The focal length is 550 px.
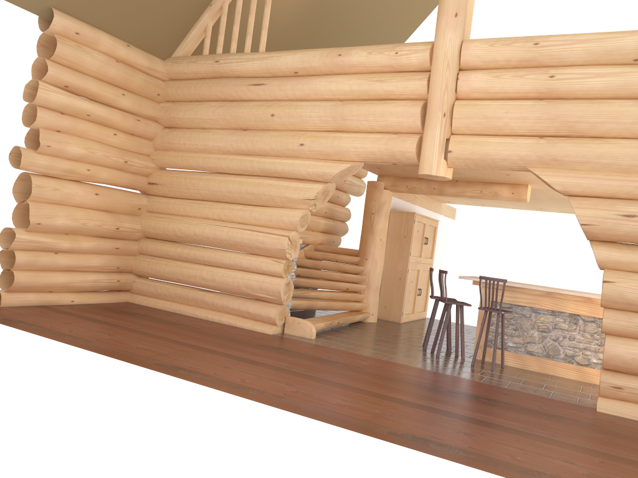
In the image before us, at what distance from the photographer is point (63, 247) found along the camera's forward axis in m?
8.60

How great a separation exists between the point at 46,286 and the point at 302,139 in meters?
4.51

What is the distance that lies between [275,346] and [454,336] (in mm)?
4671

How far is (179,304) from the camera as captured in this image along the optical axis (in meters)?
9.45

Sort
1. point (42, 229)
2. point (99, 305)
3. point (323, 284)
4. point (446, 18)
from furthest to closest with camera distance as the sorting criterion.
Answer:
point (323, 284) > point (99, 305) > point (42, 229) > point (446, 18)

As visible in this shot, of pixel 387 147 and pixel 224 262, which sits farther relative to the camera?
pixel 224 262

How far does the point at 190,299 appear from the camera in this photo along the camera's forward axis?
30.5 ft

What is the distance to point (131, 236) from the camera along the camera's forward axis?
32.0 feet

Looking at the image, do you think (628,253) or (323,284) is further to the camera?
(323,284)

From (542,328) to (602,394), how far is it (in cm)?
196

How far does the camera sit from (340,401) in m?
5.36

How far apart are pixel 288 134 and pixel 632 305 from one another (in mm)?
5269

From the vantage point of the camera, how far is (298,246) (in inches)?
346

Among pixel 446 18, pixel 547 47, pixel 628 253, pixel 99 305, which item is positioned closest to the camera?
pixel 628 253

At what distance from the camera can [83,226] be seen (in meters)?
8.81

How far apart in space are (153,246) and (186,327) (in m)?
2.20

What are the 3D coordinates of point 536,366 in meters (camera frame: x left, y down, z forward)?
(-3.25, 1.90, 8.26)

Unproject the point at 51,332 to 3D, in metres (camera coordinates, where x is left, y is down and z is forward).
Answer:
(3.23, 1.13, 6.67)

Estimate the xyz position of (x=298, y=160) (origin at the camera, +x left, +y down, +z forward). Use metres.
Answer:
(0.31, -1.21, 8.53)

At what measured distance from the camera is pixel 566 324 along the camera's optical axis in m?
8.16

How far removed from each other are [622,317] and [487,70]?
354 cm

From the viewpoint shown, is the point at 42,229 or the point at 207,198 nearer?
the point at 42,229

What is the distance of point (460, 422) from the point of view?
204 inches
